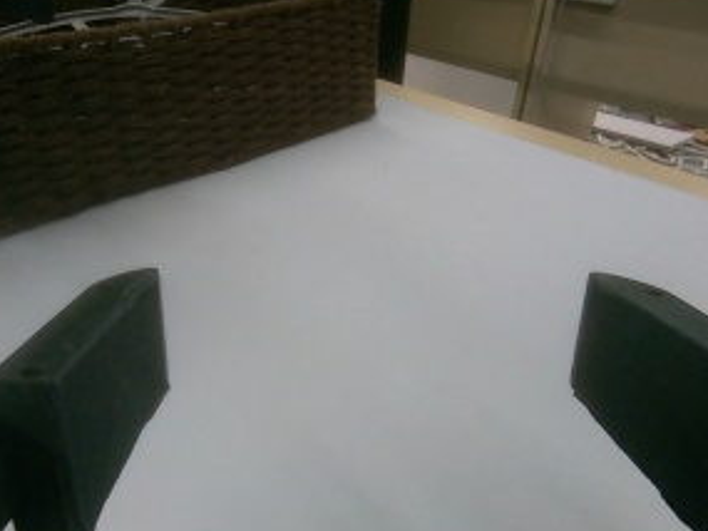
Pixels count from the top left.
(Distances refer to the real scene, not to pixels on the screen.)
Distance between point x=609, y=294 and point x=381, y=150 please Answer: 0.414 m
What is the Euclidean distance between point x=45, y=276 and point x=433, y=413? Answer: 0.242 m
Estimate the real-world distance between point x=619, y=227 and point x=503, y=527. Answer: 0.258 m
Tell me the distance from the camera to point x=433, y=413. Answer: 0.249 m
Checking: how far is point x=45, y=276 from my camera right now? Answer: 0.318 m
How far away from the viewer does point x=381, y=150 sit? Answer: 0.489 m
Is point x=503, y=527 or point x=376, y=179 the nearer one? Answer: Point x=503, y=527
